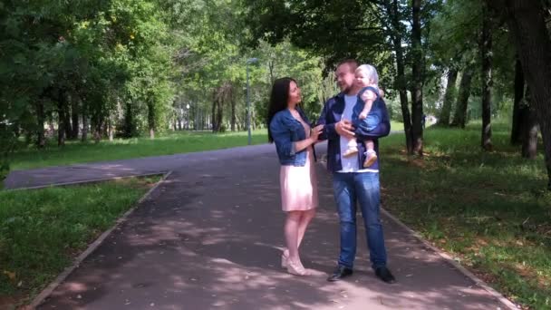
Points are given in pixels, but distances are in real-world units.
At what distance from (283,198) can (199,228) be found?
2728 mm

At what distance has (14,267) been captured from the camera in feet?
18.1

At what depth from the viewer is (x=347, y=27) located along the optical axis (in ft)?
52.0

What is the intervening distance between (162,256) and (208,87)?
40.2 metres

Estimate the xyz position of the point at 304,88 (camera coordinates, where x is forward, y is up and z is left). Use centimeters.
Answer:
(5069, 616, -272)

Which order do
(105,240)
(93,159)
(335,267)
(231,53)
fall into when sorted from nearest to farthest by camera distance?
(335,267)
(105,240)
(93,159)
(231,53)

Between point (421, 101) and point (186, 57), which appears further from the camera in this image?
point (186, 57)

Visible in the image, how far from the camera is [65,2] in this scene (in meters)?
11.9

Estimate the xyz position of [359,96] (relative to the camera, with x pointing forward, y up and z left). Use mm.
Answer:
(4816, 514, -737)

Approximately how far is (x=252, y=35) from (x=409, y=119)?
5531 mm

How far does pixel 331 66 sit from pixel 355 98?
43.3 feet

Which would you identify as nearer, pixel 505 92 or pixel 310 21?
pixel 310 21

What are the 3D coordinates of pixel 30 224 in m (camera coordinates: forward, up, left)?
(7.59, -0.96, 3.40)

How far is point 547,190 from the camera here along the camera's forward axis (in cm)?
973

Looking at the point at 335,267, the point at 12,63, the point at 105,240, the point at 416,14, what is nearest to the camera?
the point at 12,63

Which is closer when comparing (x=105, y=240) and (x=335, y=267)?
(x=335, y=267)

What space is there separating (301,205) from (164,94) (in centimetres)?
3437

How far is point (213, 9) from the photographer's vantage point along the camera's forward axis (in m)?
23.0

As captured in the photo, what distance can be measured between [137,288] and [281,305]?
4.57 ft

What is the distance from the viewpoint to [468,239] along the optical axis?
6.50 meters

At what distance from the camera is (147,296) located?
469cm

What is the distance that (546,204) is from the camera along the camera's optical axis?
8.59 m

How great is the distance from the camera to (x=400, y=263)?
5578 millimetres
